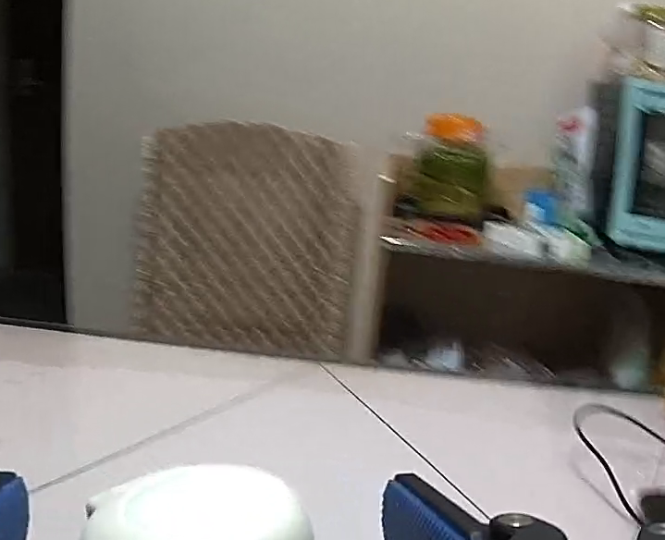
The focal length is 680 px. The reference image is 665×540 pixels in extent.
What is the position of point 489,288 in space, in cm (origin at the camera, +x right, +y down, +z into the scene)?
(31.3, 3.4, 134.9)

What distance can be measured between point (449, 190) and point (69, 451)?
3.123ft

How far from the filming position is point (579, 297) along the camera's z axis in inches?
52.60

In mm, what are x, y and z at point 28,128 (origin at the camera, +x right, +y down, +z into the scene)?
(-1427, -704, 3034)

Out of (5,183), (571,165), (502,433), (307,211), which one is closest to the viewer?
(502,433)

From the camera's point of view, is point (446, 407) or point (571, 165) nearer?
point (446, 407)

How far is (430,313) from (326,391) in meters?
0.713

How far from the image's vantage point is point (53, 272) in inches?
124.23

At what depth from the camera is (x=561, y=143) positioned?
50.08 inches

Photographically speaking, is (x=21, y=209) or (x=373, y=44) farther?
(x=21, y=209)

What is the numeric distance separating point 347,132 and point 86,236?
0.663 metres

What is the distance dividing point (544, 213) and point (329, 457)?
93.3 cm

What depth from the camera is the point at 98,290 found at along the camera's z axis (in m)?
1.601

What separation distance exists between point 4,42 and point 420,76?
2.440 meters

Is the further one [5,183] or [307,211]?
[5,183]

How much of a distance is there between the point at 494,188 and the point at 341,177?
328mm

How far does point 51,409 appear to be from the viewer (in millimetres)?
579

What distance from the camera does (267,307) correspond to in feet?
4.505

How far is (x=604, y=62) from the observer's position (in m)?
1.345

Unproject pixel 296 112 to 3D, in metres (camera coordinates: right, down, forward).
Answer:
(-0.070, -0.333, 1.439)

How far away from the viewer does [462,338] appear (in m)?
1.362

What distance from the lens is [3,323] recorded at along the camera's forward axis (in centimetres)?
75.8

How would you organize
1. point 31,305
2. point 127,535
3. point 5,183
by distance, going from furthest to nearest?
point 5,183 → point 31,305 → point 127,535
